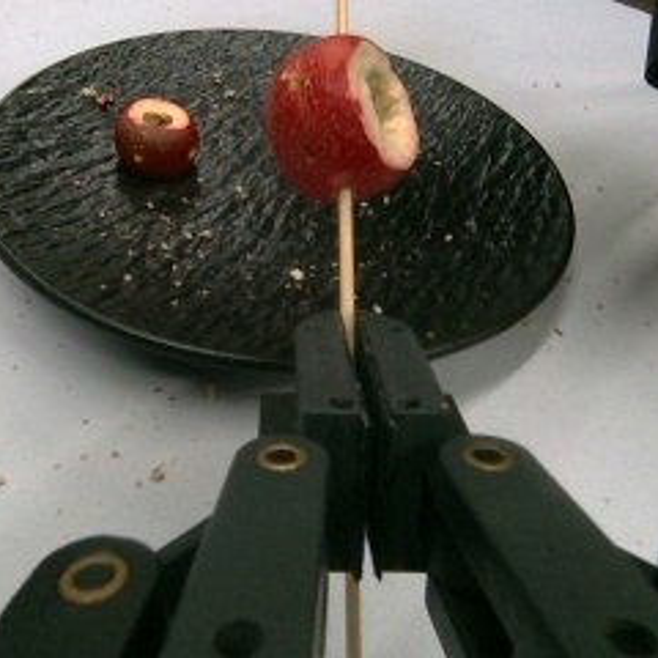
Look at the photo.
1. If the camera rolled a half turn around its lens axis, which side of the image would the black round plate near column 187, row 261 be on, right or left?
right
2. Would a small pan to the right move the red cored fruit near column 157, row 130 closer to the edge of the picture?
yes
